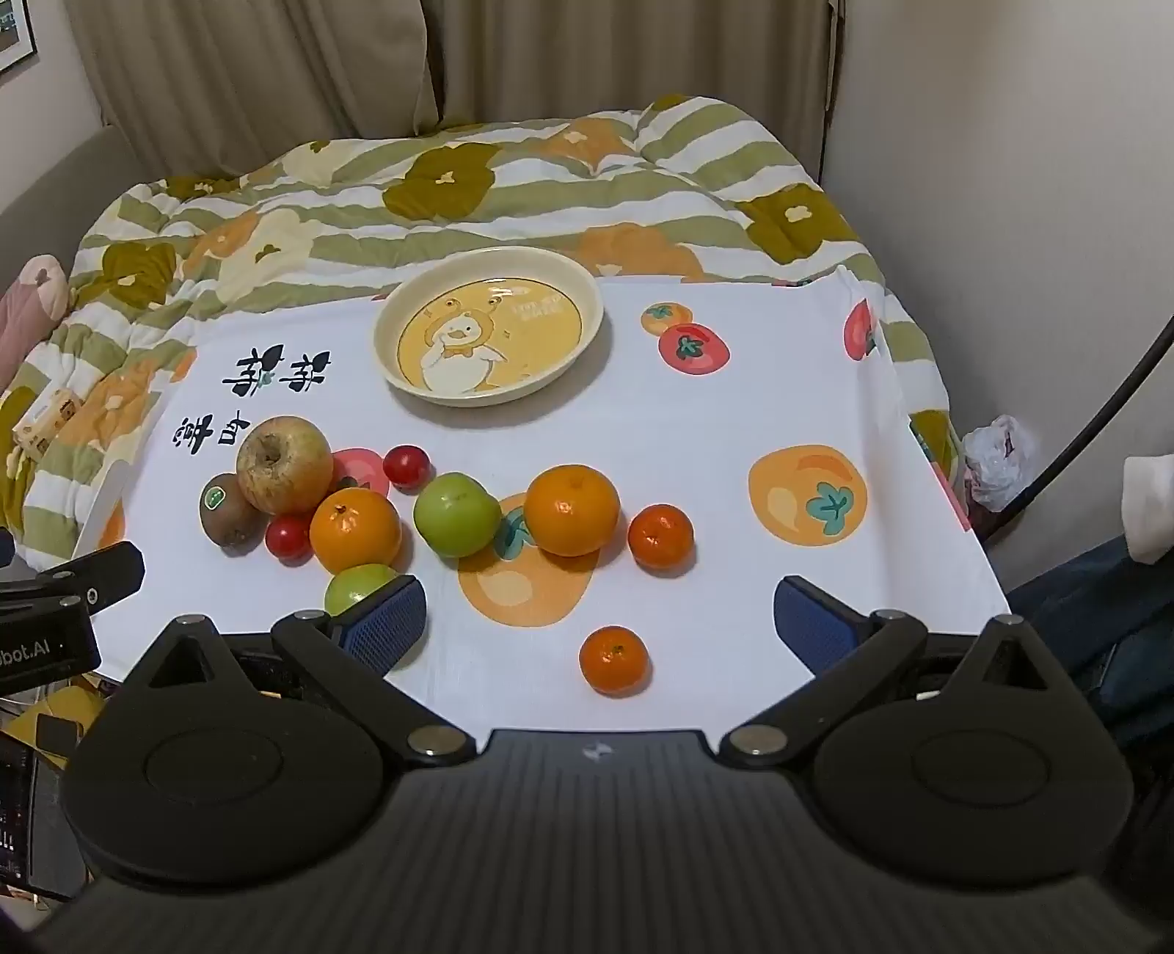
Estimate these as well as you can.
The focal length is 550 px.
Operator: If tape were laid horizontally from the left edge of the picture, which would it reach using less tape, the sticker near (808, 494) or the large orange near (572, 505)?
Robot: The large orange.
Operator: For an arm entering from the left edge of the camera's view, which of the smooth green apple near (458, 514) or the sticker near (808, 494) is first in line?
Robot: The smooth green apple.
